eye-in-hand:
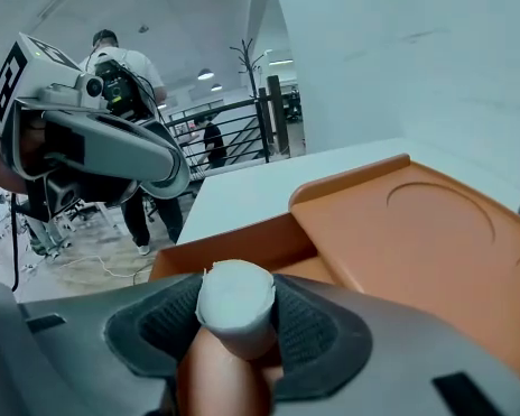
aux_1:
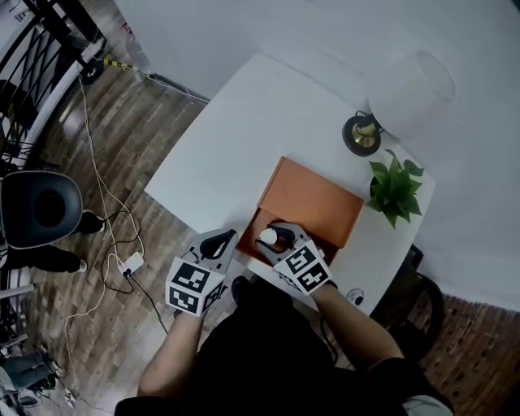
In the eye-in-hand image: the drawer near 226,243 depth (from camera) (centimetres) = 14.1
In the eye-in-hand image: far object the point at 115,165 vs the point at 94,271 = point at 94,271
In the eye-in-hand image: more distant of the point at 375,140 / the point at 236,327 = point at 375,140
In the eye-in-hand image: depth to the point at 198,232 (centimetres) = 24.5
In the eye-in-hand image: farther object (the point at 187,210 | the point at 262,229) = point at 187,210
